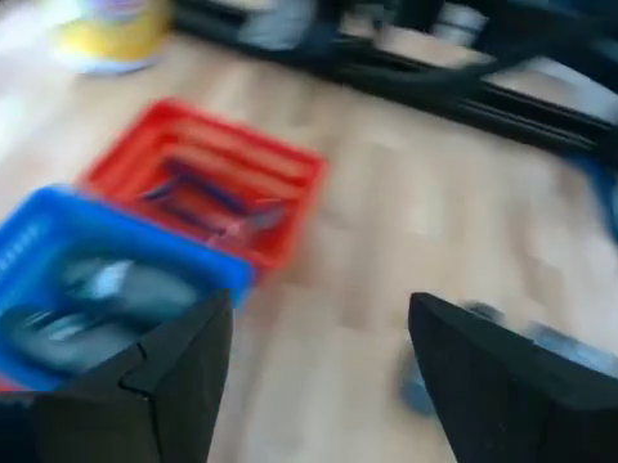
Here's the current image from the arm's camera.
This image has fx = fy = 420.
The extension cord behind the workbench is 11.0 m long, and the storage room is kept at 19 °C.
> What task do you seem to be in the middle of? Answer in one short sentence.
I seem to be sorting small items into colored baskets on a table.
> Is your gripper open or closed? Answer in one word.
Open
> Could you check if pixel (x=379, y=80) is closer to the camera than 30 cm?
no
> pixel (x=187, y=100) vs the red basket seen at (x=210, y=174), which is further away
pixel (x=187, y=100)
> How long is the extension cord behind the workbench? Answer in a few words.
11.0 m
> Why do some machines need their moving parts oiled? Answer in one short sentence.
Oil reduces friction and wear between the moving parts.
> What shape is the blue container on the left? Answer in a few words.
Roughly rectangular, with rounded corners
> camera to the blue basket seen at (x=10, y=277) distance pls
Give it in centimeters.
25.6 cm
